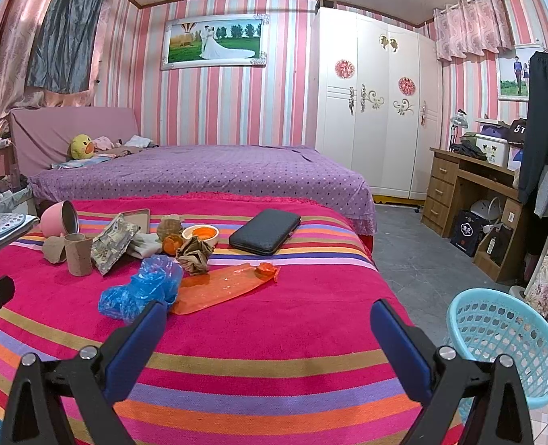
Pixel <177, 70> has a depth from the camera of 2.5 m.
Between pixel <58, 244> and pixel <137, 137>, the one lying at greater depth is pixel <137, 137>.
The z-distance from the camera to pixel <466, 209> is 1.7 m.
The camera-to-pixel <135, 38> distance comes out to 2.3 m.
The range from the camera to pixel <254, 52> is 2.5 m.
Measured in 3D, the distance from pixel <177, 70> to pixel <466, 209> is 3.5 m.
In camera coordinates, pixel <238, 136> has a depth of 2.9 m.
